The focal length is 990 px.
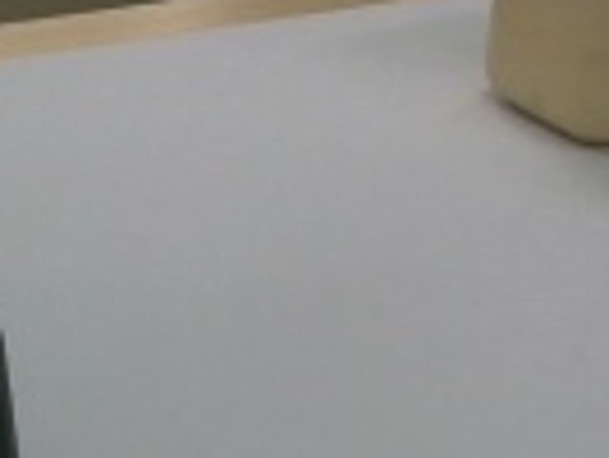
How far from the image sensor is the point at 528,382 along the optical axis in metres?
0.28

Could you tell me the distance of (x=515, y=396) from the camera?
0.890 ft

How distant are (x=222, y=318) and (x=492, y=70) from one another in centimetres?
20.9

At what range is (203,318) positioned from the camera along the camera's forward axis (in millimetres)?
295

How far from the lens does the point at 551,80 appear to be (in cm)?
41.4

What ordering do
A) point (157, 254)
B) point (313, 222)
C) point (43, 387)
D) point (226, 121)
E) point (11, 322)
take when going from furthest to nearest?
point (226, 121) > point (313, 222) > point (157, 254) > point (11, 322) > point (43, 387)

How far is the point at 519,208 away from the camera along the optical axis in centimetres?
36.8

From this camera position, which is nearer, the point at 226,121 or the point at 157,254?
the point at 157,254

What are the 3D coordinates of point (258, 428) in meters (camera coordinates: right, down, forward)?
(-0.011, 0.051, 0.254)

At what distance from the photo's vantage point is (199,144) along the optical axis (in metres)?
0.39

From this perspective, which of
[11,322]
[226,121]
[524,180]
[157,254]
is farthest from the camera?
[226,121]

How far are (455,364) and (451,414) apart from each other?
0.92 inches

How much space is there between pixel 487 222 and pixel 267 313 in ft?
0.33

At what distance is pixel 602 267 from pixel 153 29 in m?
0.30

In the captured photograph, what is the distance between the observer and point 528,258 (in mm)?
337

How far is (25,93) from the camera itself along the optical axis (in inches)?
16.70

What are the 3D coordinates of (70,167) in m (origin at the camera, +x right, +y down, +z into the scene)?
(-0.084, -0.022, 0.371)

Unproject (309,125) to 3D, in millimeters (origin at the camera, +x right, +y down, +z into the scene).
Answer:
(3, -43, 418)

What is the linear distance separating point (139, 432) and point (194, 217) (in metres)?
0.11

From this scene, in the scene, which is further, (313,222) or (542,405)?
(313,222)

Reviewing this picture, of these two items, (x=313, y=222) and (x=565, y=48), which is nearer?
(x=313, y=222)

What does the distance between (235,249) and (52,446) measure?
10.4cm

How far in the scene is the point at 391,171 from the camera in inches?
15.15
